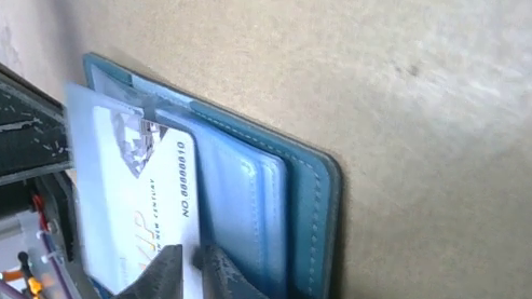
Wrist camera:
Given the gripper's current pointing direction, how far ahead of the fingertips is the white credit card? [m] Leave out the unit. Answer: 0.028
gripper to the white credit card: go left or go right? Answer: left
